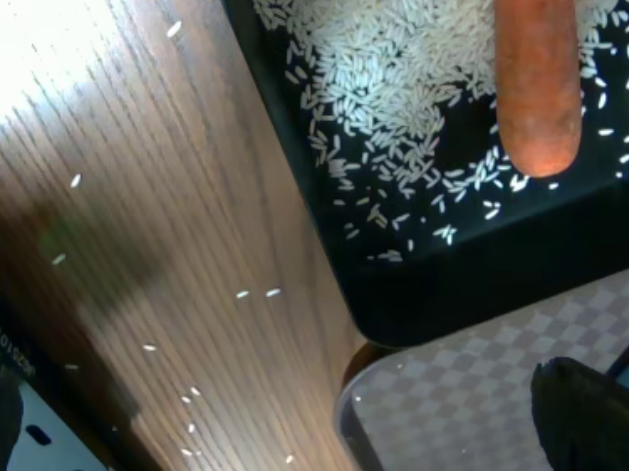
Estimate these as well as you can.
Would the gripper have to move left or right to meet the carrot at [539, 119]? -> right
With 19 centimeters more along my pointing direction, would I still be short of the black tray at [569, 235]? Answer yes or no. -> no
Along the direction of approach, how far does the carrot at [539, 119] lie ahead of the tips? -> 4.5 inches
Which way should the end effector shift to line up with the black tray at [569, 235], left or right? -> right
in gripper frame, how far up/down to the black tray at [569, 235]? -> down 2.0 inches
